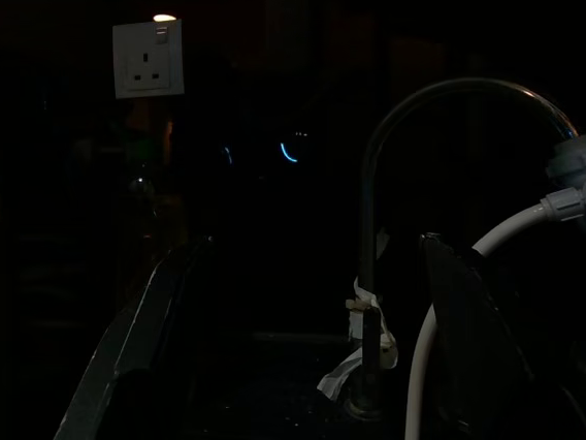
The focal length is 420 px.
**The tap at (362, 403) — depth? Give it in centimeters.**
The tap at (362, 403) sits about 37cm away.

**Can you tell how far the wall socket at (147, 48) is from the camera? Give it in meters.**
0.46m.

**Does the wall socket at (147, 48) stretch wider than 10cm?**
No

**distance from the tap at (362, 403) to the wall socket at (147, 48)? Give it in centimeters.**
Somewhere around 42cm.

